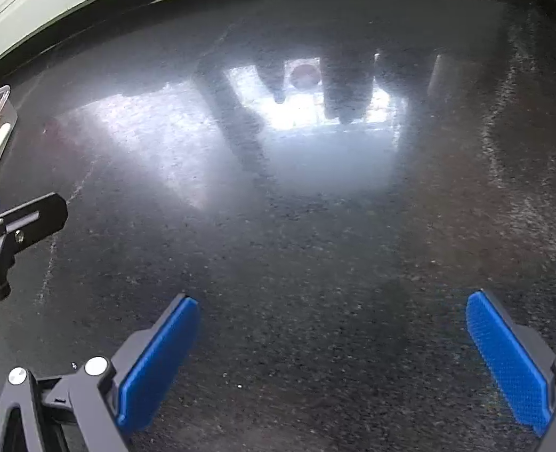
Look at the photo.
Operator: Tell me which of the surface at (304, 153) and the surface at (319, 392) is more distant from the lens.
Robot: The surface at (304, 153)
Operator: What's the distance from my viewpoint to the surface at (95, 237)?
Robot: 23.7 centimetres
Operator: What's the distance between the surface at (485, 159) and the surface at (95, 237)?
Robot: 30.2 centimetres
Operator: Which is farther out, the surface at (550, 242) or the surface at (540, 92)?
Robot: The surface at (540, 92)
